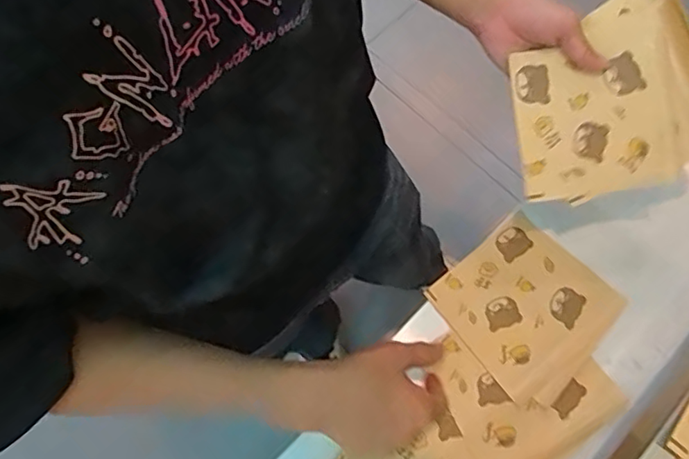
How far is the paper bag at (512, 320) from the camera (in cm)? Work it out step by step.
Endpoints: (477, 247), (580, 364)
Actual span ≈ 16.0 cm
Apparent span = √((580 − 477)² + (364 − 247)²) = 156 px
Focal length ≈ 560 px
Distance from the camera = focal length × actual span ÷ apparent span = 560 × 16.0 ÷ 156 = 57.4 cm
